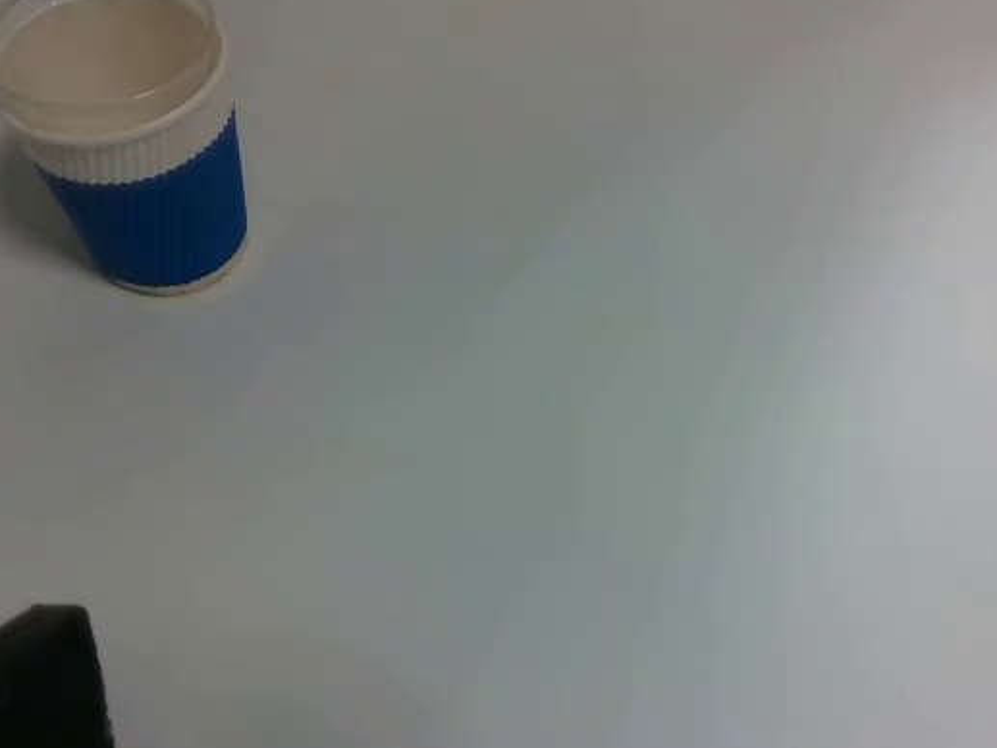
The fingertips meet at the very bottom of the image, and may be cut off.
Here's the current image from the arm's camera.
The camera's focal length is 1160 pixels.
The lateral shift required before the jaws line up with the ridged blue-banded cup is 6.1 inches left.
Moving straight along its axis, the tool tip reaches the level of the ridged blue-banded cup after 11.9 inches.
The gripper's vertical error to the ridged blue-banded cup, expressed in its own frame, is 1.4 inches up.
